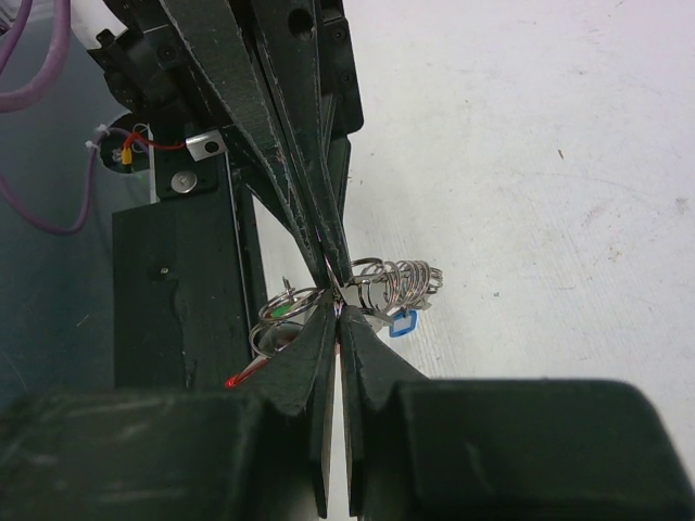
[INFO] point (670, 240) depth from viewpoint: 42.7 centimeters
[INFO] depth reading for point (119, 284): 44.8 centimeters
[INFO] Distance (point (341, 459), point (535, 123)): 41.9 centimeters
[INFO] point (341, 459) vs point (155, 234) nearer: Point (341, 459)
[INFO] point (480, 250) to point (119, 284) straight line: 37.8 centimeters
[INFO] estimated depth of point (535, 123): 49.2 centimeters
